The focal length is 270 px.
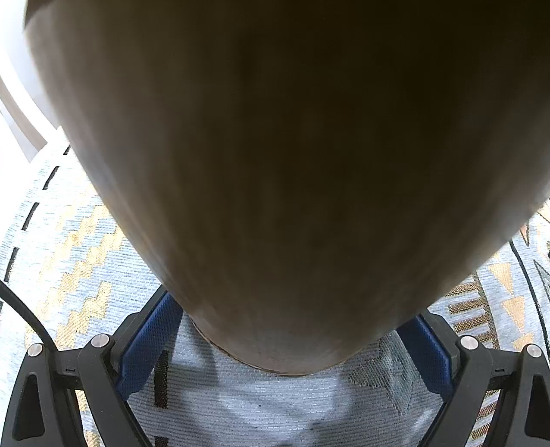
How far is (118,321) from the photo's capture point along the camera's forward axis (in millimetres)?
120

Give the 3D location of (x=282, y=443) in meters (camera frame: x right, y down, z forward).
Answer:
(0.002, 0.101, 0.092)

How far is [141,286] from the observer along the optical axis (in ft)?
0.439

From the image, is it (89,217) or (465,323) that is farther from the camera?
(89,217)

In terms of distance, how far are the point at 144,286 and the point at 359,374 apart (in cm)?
12.3

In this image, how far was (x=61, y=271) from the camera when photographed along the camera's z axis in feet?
0.429

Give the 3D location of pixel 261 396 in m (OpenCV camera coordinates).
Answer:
(-0.007, 0.080, 0.106)

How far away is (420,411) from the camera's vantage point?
3.84 inches

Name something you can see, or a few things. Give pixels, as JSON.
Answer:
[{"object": "wooden holder", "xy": [294, 115]}]

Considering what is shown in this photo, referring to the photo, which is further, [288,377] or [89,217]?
[89,217]

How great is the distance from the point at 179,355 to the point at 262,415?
0.160ft

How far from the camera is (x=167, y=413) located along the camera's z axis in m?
0.094

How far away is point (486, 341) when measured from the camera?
0.117 meters

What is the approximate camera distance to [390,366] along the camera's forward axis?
4.51 inches

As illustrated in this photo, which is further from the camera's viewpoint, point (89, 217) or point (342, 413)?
point (89, 217)

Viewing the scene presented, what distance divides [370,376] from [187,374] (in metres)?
0.089

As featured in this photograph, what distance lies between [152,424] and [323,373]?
8.7 centimetres

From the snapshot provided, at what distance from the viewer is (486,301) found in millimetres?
133
